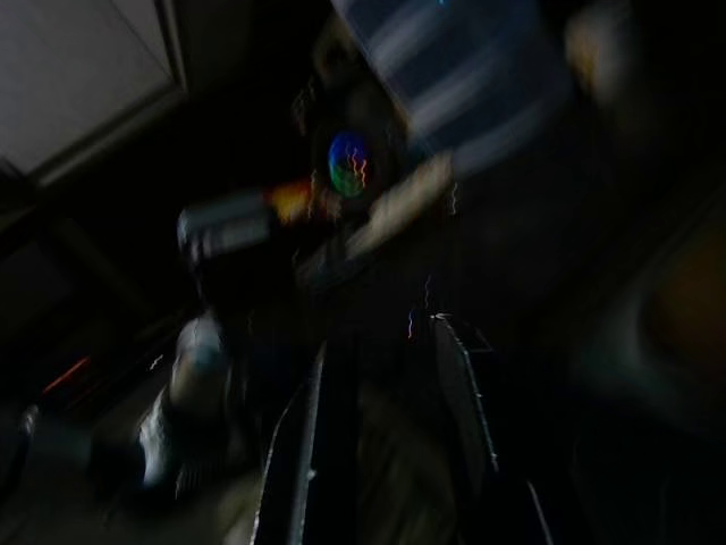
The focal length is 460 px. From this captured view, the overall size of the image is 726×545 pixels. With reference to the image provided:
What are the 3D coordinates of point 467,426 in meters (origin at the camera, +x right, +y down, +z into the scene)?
(0.018, 0.027, 0.075)

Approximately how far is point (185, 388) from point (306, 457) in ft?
0.989

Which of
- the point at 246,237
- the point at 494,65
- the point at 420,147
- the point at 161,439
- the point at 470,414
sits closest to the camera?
the point at 470,414

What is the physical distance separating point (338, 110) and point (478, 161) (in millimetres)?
373

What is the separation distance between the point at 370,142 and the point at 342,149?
0.053 m

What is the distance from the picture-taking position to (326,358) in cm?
8.9

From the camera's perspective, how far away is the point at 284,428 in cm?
7.5

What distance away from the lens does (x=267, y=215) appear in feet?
0.776

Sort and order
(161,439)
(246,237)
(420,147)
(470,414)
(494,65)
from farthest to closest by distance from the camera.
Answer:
(420,147), (494,65), (161,439), (246,237), (470,414)

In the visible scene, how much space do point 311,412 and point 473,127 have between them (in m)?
0.675

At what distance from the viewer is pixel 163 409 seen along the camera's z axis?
35.0cm

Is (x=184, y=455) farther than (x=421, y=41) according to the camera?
No

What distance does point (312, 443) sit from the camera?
71 millimetres

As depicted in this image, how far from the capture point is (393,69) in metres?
0.703

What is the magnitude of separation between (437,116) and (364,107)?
25.8 cm

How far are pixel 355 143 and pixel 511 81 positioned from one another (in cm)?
29.8

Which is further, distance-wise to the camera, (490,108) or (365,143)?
(365,143)

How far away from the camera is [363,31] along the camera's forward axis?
67.9 centimetres

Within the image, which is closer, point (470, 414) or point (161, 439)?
point (470, 414)

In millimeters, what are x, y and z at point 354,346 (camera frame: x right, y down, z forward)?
(-1, 17, 93)

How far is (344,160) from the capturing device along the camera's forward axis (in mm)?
844

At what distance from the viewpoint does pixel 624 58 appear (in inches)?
22.29

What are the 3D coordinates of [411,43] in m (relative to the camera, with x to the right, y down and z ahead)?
(0.074, -0.317, 0.657)
